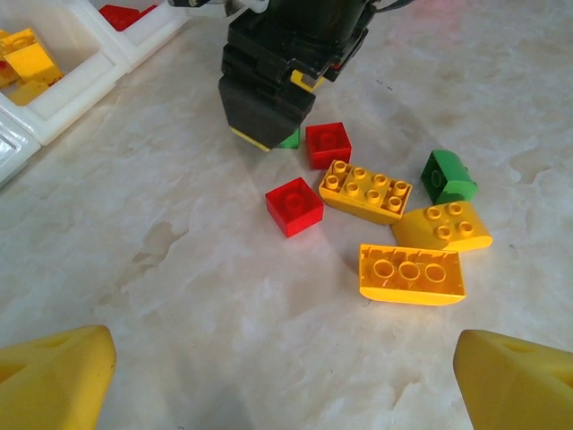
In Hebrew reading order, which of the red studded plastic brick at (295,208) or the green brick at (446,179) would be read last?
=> the red studded plastic brick
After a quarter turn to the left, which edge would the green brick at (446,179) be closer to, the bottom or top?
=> top
